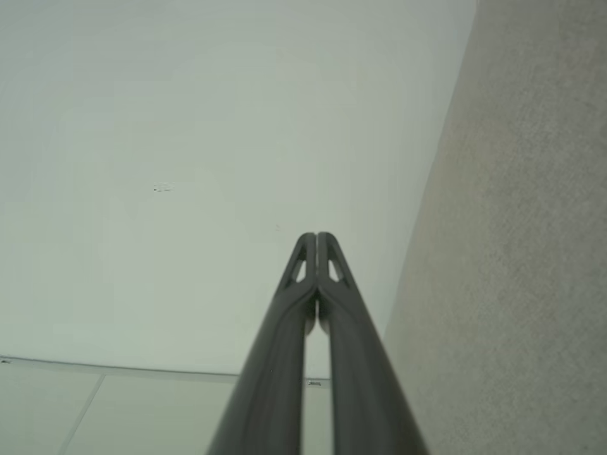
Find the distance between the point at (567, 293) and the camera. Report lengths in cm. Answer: Close to 16 cm.
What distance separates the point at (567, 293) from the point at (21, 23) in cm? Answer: Close to 80 cm.
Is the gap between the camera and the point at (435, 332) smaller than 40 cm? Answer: Yes.
